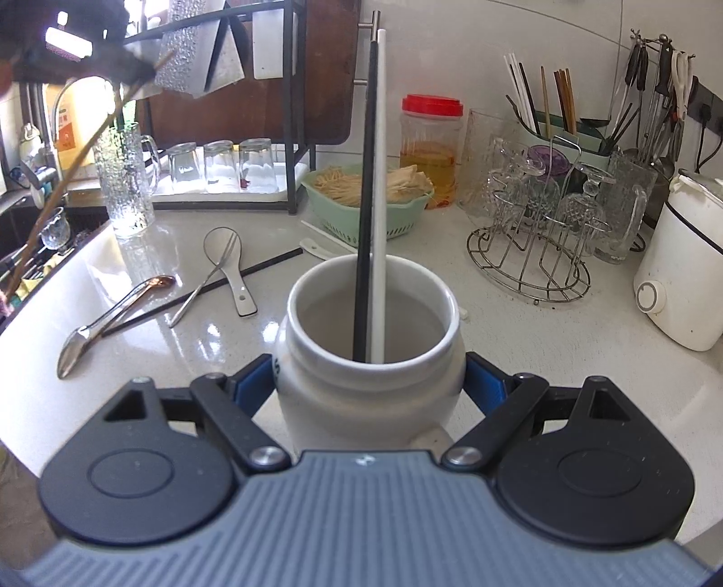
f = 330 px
Input: camera to the spot at pixel 435,421 distance pls
Output: 104 millimeters
Input: As seen in the photo, which lies farther from the camera: the spot at pixel 559,309 or the spot at pixel 168,187?
Output: The spot at pixel 168,187
Input: Note to self: check how much farther the spot at pixel 490,226 is from the camera than the spot at pixel 344,301.
Output: 329 millimeters
